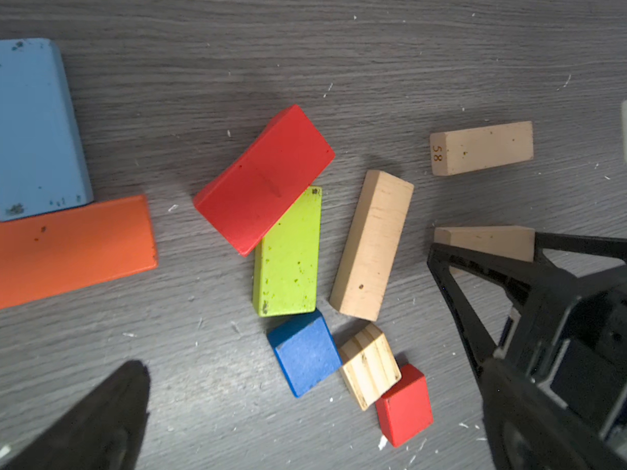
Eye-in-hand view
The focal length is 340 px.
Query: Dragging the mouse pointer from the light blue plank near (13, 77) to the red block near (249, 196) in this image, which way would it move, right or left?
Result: Right
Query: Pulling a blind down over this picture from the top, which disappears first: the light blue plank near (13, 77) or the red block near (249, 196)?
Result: The light blue plank
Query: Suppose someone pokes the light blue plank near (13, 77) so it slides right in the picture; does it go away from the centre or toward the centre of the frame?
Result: Toward the centre
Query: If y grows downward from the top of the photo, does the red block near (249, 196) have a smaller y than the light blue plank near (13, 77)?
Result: No
